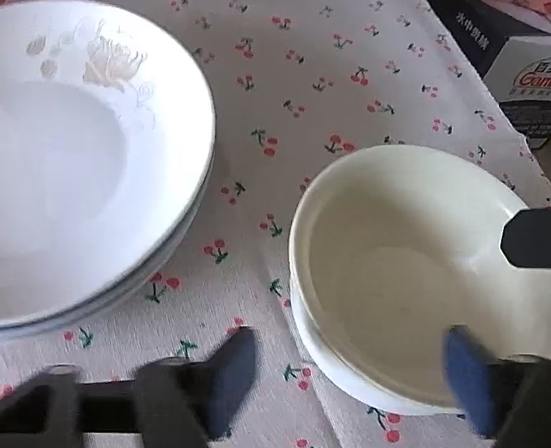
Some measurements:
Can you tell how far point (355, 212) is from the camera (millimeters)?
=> 192 millimeters or so.
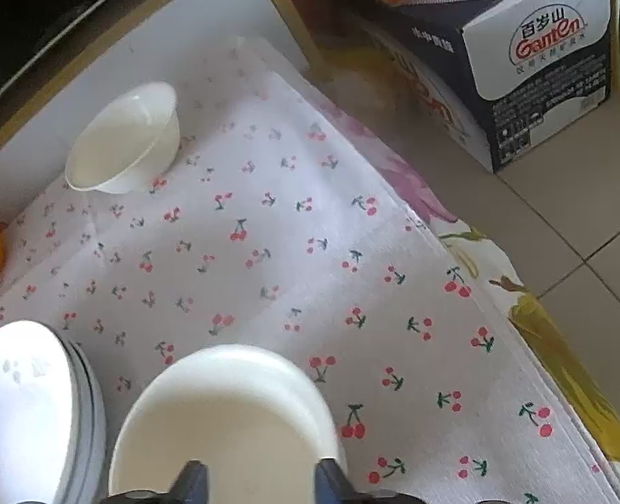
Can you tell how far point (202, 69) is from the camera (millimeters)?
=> 448 millimeters or so.
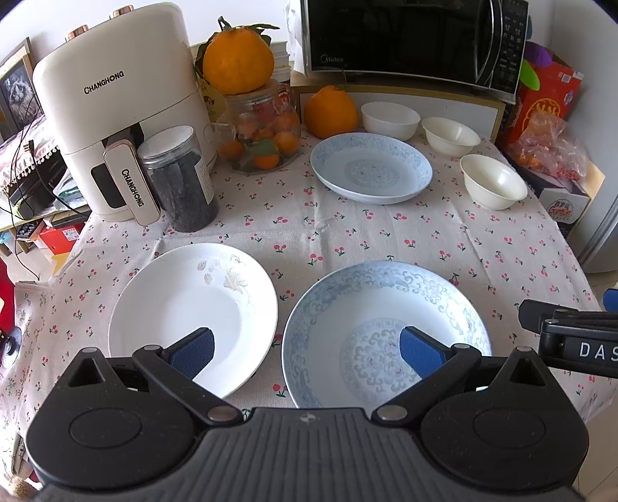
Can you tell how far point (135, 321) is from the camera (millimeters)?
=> 243 millimeters or so.
